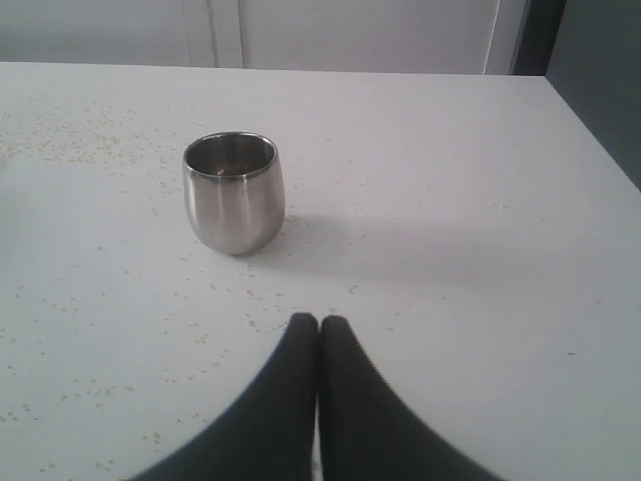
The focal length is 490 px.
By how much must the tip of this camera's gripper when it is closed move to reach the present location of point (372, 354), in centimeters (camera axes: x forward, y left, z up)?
(19.5, -3.4, -5.5)

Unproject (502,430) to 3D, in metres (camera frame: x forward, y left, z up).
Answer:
(0.275, -0.101, -0.117)

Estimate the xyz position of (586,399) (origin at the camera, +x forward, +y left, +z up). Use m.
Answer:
(0.289, -0.155, -0.105)

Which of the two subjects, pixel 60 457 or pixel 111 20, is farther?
pixel 111 20

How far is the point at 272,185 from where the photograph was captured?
36.9 centimetres

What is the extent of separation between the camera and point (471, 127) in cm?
56.6

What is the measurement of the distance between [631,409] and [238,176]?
0.279 meters

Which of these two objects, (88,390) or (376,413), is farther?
(88,390)

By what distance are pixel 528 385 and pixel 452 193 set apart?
8.01 inches

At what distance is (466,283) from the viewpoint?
366 mm

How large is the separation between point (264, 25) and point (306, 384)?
838 mm

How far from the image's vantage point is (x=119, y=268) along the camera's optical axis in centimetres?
38.1

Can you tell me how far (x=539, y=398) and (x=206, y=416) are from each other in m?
0.192

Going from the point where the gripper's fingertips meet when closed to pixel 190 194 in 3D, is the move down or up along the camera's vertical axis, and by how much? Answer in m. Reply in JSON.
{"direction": "up", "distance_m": 0.049}

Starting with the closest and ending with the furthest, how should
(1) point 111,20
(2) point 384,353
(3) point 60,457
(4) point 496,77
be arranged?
(3) point 60,457 → (2) point 384,353 → (4) point 496,77 → (1) point 111,20

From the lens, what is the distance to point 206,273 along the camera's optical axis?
37.7cm

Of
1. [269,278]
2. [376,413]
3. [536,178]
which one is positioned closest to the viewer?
[376,413]

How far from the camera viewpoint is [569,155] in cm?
51.3

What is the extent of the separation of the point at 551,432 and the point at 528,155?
1.032 ft

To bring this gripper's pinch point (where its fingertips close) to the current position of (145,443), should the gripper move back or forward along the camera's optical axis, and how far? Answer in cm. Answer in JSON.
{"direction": "forward", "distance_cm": 15.0}

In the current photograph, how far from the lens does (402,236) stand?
1.344 ft

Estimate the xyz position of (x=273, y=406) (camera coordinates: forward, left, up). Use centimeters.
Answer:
(7.7, 0.7, -2.9)

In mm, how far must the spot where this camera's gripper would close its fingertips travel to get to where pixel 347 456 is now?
53

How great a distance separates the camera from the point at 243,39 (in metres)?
0.889

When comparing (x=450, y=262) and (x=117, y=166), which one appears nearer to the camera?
(x=450, y=262)

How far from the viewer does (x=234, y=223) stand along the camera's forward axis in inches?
14.32

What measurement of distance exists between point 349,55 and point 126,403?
72.6cm
